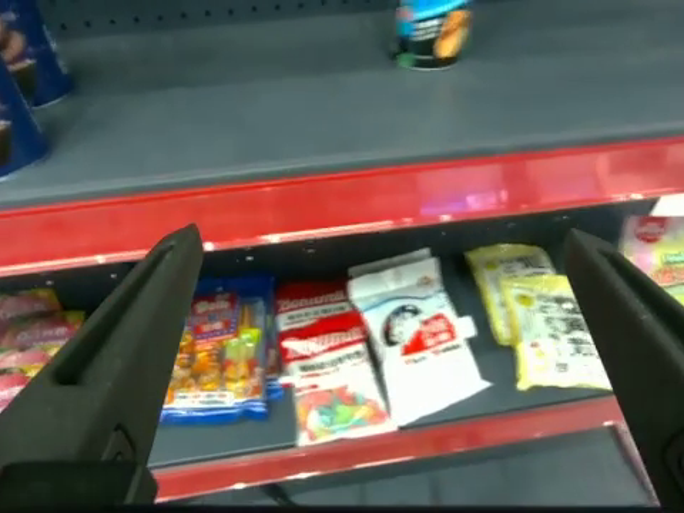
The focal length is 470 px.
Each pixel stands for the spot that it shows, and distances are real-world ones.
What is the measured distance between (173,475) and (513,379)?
0.47 metres

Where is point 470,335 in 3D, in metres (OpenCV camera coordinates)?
(0.188, 0.117, 0.677)

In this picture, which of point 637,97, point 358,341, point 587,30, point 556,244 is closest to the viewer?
point 637,97

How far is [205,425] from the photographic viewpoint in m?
0.61

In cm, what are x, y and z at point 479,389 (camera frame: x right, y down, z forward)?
(18.7, 18.3, 62.9)

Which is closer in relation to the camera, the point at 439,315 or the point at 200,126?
the point at 200,126

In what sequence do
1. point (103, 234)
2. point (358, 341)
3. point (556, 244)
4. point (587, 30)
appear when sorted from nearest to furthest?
1. point (103, 234)
2. point (587, 30)
3. point (358, 341)
4. point (556, 244)

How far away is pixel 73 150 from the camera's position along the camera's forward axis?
334 millimetres

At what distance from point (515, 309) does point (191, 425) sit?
1.593 ft

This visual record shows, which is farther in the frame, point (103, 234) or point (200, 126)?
point (200, 126)

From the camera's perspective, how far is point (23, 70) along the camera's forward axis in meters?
0.37

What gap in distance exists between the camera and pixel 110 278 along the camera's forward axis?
29.42 inches

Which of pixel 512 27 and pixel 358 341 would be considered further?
pixel 358 341

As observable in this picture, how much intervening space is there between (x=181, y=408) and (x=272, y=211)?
1.351ft

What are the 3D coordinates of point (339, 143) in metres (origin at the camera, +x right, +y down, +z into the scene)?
(-0.001, -0.077, 0.322)

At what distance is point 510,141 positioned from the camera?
1.024 ft

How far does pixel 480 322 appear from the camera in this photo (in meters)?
0.71

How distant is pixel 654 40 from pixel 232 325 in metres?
0.60

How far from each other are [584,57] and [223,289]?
561mm

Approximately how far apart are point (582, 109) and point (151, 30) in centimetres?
44.1

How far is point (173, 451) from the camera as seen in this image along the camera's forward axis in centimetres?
59.1

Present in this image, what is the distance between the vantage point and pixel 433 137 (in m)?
0.32

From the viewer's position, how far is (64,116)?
375 mm
